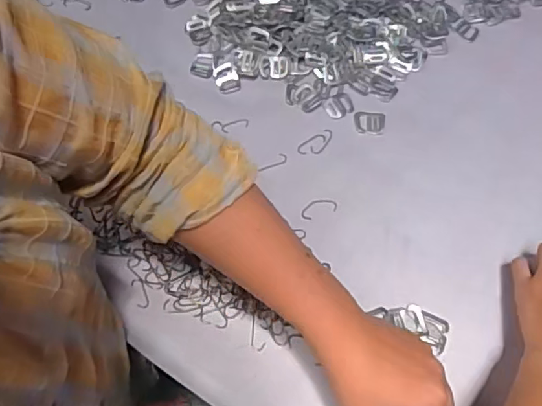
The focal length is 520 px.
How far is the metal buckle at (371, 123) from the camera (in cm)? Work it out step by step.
Opposite edges: (353, 122), (385, 122)
Real size ≈ 3.5 cm
Apparent size = 385 − 353 = 32 px
Depth = focal length × real size / apparent size = 520 × 3.5 / 32 = 56.9 cm
